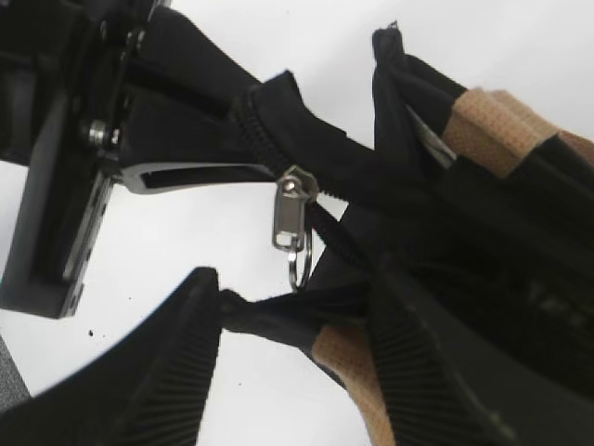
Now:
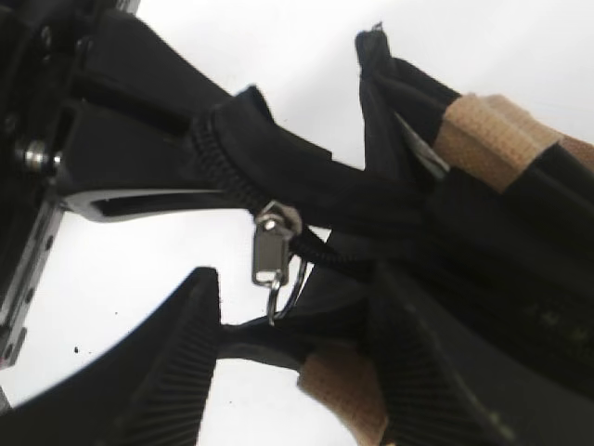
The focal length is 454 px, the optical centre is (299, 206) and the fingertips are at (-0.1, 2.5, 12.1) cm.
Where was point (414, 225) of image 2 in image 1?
[424, 207]
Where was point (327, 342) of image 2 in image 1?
[338, 317]
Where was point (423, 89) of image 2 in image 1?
[434, 83]
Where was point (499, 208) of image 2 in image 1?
[503, 194]
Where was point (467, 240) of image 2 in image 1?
[472, 221]
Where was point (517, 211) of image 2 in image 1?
[518, 195]
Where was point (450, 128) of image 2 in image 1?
[458, 119]
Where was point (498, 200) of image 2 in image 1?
[502, 186]
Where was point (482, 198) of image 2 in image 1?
[486, 183]
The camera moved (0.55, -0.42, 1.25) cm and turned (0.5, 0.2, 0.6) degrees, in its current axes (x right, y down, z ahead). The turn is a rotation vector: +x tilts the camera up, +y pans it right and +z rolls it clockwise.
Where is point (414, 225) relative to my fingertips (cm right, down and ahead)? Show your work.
Match in image 1: (424, 207)
Lens distortion: small
Corrected for the turn = (424, 207) rotated by (-0.5, -0.2, -0.6) degrees = (422, 210)
Disparity in y = 210 - 225 = -15 px
Pixels from centre = 210 - 206 = 4 px
Depth = (focal length * move down - pixels from centre * move ahead) / disparity = (454 * (-0.42) - 4 * 1.25) / (-15) = (-190.68 - 5) / (-15) = -195.68 / (-15) = 13.0 cm
Right of the camera = (x - centre x) * depth / focal length = (414 - 299) * 13.0 / 454 = 3.3 cm
Down from the camera = (y - centre y) * depth / focal length = (225 - 206) * 13.0 / 454 = 0.5 cm
Offset = (right, down, depth) - fingertips = (3.3, 0.5, 13.0) - (-0.1, 2.5, 12.1) = (3.4, -2.0, 0.9) cm
Between the fingers? no
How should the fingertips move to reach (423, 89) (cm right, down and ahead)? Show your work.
Match in image 1: (434, 83)
Lens distortion: small
Corrected for the turn = (434, 83) rotated by (-0.5, -0.2, -0.6) degrees = (431, 86)
Disparity in x = 431 - 423 = 8 px, too small to triangulate
Estimated depth: about 13.9 cm
Right of the camera = (x - centre x) * depth / focal length = (423 - 299) * 13.9 / 454 = 3.8 cm
Down from the camera = (y - centre y) * depth / focal length = (89 - 206) * 13.9 / 454 = -3.6 cm
Offset = (right, down, depth) - fingertips = (3.8, -3.6, 13.9) - (-0.1, 2.5, 12.1) = (3.9, -6.1, 1.8) cm
Between the fingers? no
